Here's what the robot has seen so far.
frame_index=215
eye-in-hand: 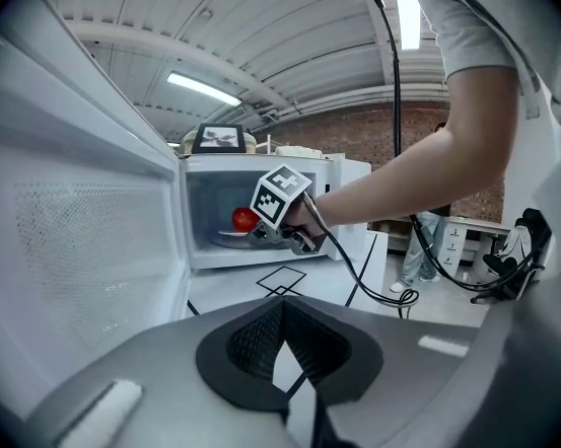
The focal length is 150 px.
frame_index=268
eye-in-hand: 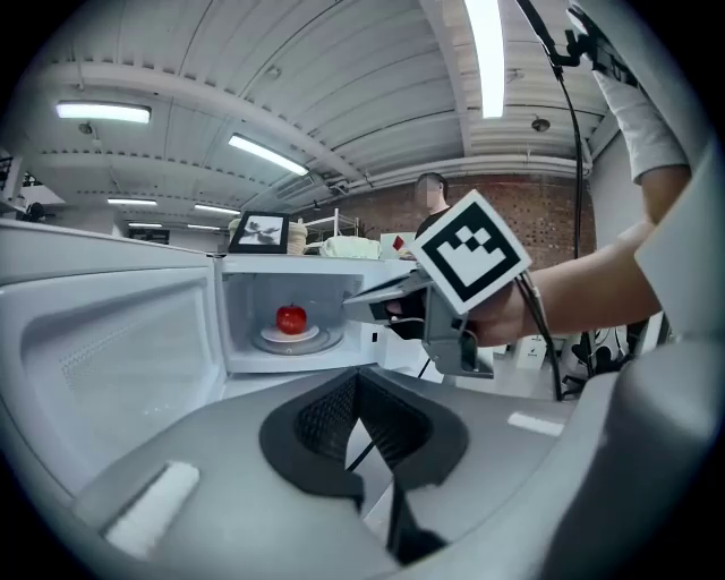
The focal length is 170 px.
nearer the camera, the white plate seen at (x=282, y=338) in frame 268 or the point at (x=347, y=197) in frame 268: The white plate seen at (x=282, y=338) in frame 268.
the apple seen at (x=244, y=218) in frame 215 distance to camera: 42 centimeters.
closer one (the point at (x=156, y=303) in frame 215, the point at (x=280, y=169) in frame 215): The point at (x=156, y=303) in frame 215.
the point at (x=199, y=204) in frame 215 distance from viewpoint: 43 centimeters.
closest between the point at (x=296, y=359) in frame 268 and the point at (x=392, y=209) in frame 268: The point at (x=296, y=359) in frame 268.
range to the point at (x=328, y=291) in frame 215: 28 centimeters.
